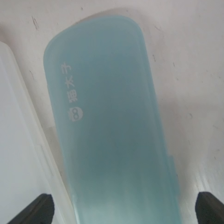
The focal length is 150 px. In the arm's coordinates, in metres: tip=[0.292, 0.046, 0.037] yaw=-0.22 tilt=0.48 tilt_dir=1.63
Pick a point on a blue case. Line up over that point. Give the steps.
Blue case: at (105, 108)
Going straight down, the gripper lands at: (120, 183)
Error right in the picture: about -0.010 m
Error up in the picture: about 0.050 m
Picture right, in the arm's axes = (cos(yaw), sin(yaw)) = (cos(-0.22), sin(-0.22)) = (0.976, -0.218)
Picture up, in the arm's axes = (-sin(yaw), cos(yaw)) = (0.218, 0.976)
Move = error right * picture right + error up * picture up = -0.010 * (0.976, -0.218) + 0.050 * (0.218, 0.976) = (0.001, 0.051) m
Target = tip + move = (0.292, 0.046) + (0.001, 0.051) = (0.293, 0.097) m
Distance to move = sqrt(0.001^2 + 0.051^2) = 0.051 m
Lined up before the move (within 0.02 m)? 0.051 >= 0.02, so no
